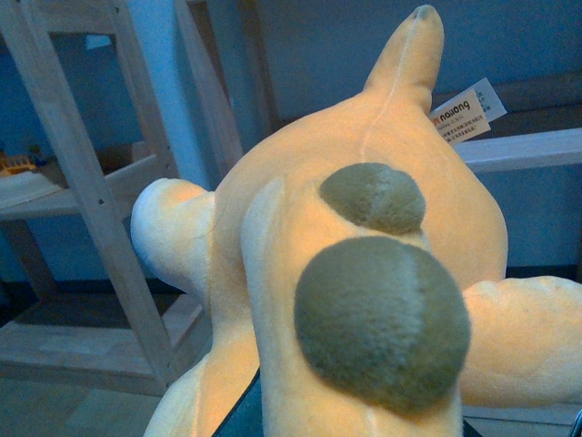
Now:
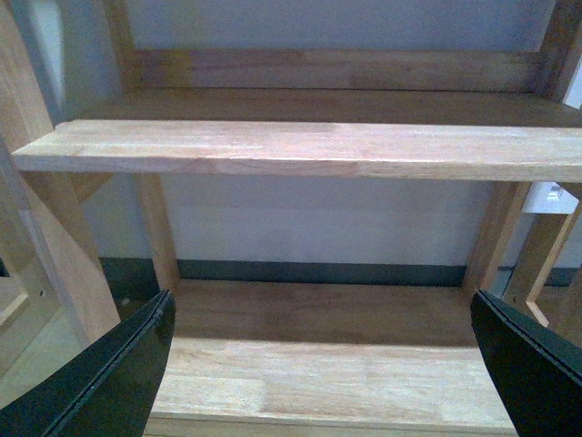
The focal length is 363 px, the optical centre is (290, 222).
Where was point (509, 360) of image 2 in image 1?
on the gripper
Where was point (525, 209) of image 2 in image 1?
out of view
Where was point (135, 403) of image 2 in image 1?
on the gripper
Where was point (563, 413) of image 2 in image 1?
on the gripper
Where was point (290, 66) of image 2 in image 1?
hidden
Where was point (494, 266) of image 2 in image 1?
out of view
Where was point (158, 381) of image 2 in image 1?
on the gripper
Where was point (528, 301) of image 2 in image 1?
out of view
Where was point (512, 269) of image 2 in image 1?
out of view
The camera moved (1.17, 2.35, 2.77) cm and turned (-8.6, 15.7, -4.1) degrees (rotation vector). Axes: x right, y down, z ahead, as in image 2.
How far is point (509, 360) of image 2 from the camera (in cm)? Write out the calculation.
In image 1: it moves with the camera, so can't triangulate
Depth by eye ~ 8.3 cm
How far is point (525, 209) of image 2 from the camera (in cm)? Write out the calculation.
In image 1: out of view, so can't triangulate
Depth by eye ~ 58.8 cm
